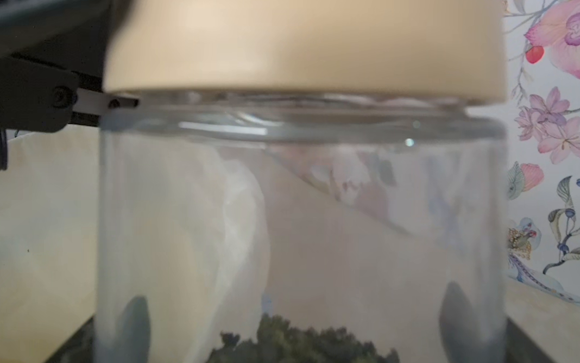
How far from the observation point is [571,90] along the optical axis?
17.38 inches

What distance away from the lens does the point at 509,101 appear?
48.3 cm

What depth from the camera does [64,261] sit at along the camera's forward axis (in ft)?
1.22

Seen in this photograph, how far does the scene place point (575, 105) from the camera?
0.45 m

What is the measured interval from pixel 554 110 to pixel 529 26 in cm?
11.0

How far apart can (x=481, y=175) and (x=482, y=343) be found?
0.095ft

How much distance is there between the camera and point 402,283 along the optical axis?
65 millimetres

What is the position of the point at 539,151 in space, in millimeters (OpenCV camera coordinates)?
(344, -41, 497)

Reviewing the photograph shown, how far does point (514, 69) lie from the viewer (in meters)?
0.46

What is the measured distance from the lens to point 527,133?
49.4cm

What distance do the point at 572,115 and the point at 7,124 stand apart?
1.869 ft

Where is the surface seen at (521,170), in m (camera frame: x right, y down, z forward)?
(0.332, -0.017, 0.523)

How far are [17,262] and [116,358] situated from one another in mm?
348

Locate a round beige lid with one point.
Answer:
(305, 14)

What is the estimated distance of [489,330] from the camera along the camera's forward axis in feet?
0.24
